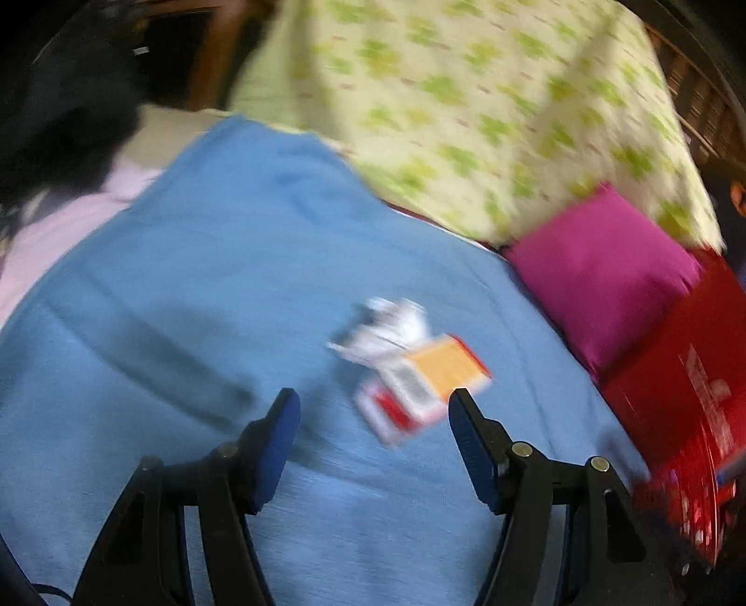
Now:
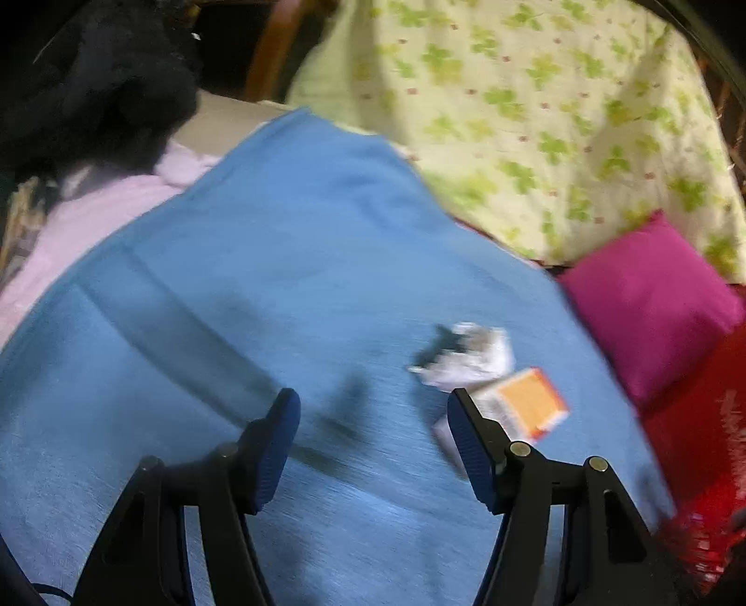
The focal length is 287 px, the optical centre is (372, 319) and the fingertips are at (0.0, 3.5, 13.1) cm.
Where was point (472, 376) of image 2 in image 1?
[386, 347]
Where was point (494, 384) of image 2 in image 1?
[407, 353]
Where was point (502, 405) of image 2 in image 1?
[414, 374]
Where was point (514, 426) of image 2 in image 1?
[428, 393]
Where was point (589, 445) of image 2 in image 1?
[535, 412]
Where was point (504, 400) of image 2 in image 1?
[416, 368]
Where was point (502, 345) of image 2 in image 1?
[416, 315]
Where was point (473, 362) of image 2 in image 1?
[387, 334]
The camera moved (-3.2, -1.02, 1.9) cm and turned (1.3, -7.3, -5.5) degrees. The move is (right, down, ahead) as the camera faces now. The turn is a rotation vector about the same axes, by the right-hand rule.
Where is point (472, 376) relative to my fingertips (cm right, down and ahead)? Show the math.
Match in image 1: (386, 347)
Lens distortion: too large to triangulate
Depth by eye ≈ 16.9 cm
Right of the camera ≈ 6.3 cm
Down from the camera ≈ 3.5 cm
Offset = (right, down, depth) - fingertips = (6.3, 3.5, 16.9) - (0.0, 3.5, 13.1) = (6.3, 0.0, 3.8) cm
Would closing now pinch that exact spot? no
